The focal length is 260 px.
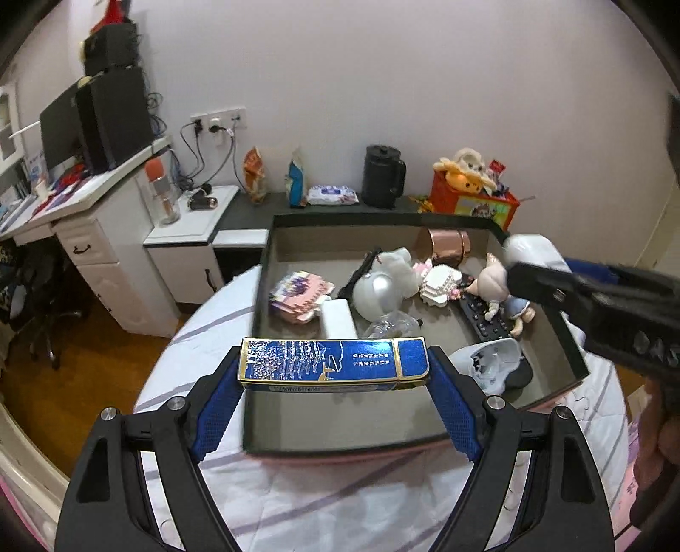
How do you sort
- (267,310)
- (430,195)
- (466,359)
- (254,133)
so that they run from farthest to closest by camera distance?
(430,195)
(254,133)
(267,310)
(466,359)

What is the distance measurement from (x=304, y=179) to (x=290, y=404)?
871 millimetres

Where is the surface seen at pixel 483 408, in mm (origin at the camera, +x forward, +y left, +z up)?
(67, -48, -42)

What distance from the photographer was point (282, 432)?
17.1cm

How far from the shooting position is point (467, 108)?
2.577ft

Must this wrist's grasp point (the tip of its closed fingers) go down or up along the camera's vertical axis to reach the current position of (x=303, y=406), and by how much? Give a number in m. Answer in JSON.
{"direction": "down", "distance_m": 0.064}

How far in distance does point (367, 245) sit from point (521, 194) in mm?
1236

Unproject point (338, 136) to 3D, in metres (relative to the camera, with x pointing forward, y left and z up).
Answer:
(0.913, -0.016, 0.557)

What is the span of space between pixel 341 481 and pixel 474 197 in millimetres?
951

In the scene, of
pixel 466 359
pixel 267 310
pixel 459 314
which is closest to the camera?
pixel 466 359

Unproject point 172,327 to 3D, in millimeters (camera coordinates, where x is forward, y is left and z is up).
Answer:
(1019, 738, -218)

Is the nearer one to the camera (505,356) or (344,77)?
(505,356)

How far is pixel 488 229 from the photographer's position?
0.30 meters

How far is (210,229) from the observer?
2.708 feet

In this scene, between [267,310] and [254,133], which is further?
[254,133]

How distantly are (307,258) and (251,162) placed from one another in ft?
2.52

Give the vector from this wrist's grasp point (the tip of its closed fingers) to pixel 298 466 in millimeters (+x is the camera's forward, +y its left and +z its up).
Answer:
(23, 26, -101)

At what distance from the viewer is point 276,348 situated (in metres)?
0.10

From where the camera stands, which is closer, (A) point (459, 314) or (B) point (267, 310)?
(B) point (267, 310)

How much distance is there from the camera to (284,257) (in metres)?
0.30

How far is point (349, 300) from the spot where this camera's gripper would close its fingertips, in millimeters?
111

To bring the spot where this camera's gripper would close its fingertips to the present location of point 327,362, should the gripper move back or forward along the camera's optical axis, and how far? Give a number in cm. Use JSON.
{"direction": "back", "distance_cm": 3.1}

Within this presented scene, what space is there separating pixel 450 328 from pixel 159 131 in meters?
1.26

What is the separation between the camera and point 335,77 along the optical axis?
29.22 inches

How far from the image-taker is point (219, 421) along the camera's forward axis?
77 millimetres

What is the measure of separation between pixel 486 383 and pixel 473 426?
5.22 inches

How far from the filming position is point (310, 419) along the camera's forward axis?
0.590 feet
